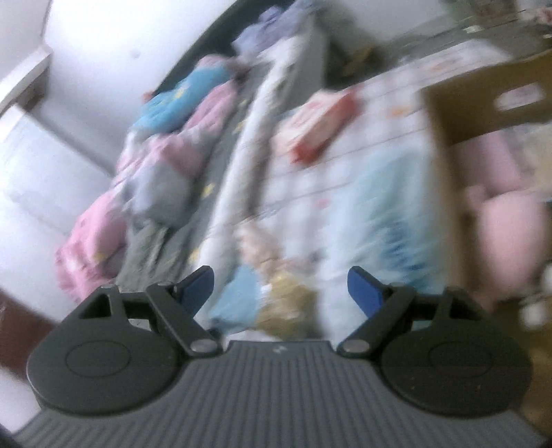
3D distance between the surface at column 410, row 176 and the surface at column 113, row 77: 128.0 inches
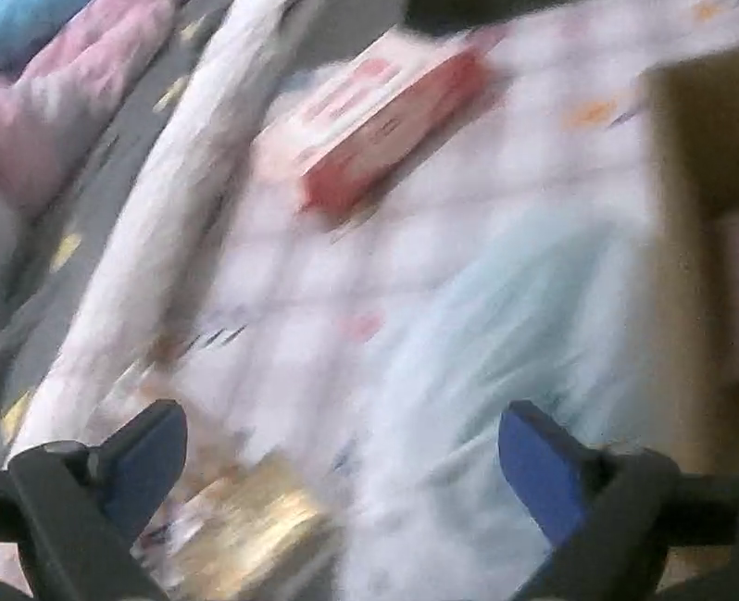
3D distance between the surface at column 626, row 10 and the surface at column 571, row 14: 2.1 inches
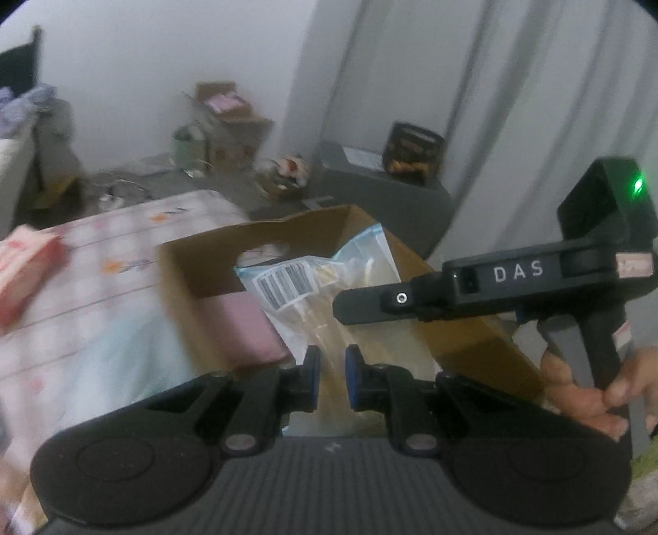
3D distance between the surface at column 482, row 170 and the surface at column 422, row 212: 12.0 inches
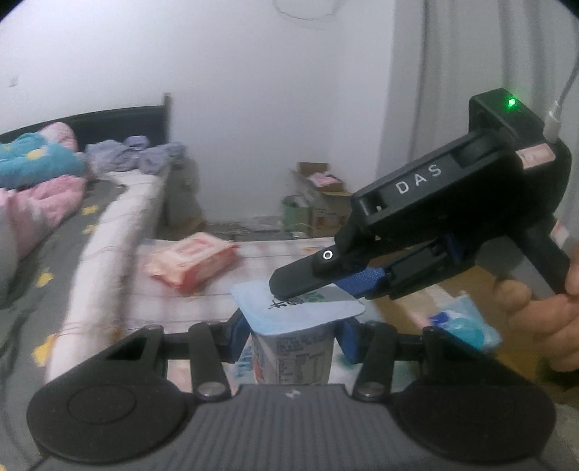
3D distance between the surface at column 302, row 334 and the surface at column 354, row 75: 80.7 inches
